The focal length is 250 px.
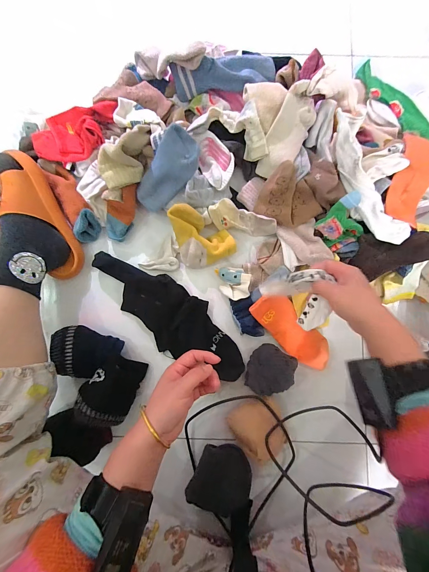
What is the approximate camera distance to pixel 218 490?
0.42m

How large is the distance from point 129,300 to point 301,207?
0.36 metres

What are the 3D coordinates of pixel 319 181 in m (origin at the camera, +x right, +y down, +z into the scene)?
(0.177, -0.177, 0.432)

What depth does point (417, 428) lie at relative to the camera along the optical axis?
24.7 cm

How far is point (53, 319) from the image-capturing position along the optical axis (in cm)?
48.5

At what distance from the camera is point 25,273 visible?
40.6 centimetres

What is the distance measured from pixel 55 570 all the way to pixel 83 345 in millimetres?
276

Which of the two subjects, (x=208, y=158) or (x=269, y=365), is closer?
(x=269, y=365)

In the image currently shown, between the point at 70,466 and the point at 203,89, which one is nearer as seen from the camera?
the point at 70,466

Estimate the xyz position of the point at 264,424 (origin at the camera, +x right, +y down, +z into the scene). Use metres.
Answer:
(0.084, 0.234, 0.429)

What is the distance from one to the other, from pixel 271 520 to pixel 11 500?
415mm

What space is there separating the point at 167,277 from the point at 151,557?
40.6 centimetres

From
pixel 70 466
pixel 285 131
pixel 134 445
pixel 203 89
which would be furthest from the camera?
pixel 203 89

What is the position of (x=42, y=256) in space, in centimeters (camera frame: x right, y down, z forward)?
(-30.1, -5.1, 44.6)

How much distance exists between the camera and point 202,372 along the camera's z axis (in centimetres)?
32.4

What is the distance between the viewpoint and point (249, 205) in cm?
49.6

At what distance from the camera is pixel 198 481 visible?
42.8 cm

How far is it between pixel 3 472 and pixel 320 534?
16.74 inches

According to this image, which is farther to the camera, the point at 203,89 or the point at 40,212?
the point at 203,89

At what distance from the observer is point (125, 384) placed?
1.455 ft

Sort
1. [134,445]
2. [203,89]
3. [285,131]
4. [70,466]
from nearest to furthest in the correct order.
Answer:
[134,445] → [70,466] → [285,131] → [203,89]

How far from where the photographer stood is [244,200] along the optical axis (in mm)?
496

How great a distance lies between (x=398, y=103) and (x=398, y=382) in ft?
1.80
